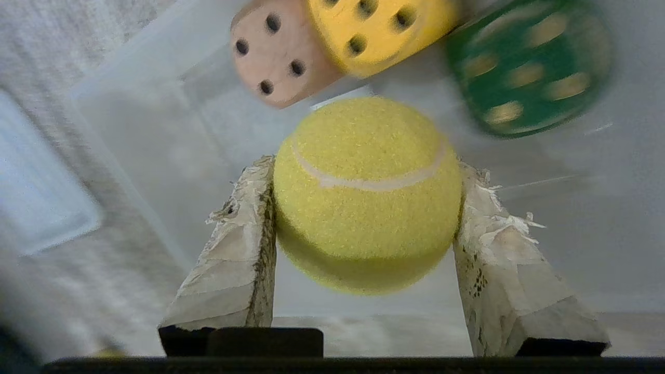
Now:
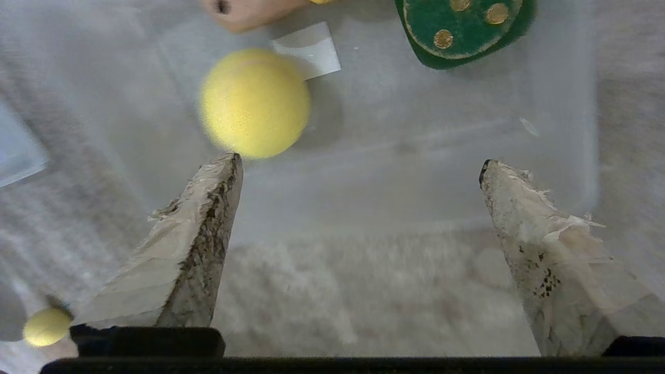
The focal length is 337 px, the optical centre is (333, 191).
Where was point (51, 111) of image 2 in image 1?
[105, 173]
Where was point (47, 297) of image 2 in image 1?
[103, 338]
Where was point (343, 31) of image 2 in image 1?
[386, 93]
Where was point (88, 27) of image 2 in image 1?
[137, 98]
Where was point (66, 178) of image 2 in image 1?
[119, 232]
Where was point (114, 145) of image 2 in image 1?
[162, 203]
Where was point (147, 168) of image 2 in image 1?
[193, 224]
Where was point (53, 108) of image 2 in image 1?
[107, 171]
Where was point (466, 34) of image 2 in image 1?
[531, 108]
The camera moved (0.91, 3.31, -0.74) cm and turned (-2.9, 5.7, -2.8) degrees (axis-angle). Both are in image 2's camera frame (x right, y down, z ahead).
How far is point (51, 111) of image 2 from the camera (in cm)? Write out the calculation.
Match in image 1: (105, 173)
Lens distortion: small
With the camera's turn undone = (105, 173) rotated by (2.9, -5.7, 2.8) degrees = (53, 141)
Shift in y = 141 - 111 = 30 px
Pixels from centre = 141 - 191 = -50 px
Depth = (focal length * move down - pixels from centre * move ahead) / shift = (337 * 3.31 - (-50) * (-0.74)) / 30 = (1115.47 - 37) / 30 = 1078.47 / 30 = 35.9 cm
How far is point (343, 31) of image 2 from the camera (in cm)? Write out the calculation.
Match in image 1: (386, 93)
Lens distortion: small
With the camera's turn undone = (386, 93) rotated by (2.9, -5.7, 2.8) degrees = (358, 77)
Shift in y = 77 - 31 = 46 px
Pixels from centre = 77 - 191 = -114 px
Depth = (focal length * move down - pixels from centre * move ahead) / shift = (337 * 3.31 - (-114) * (-0.74)) / 46 = (1115.47 - 84.36) / 46 = 1031.11 / 46 = 22.4 cm
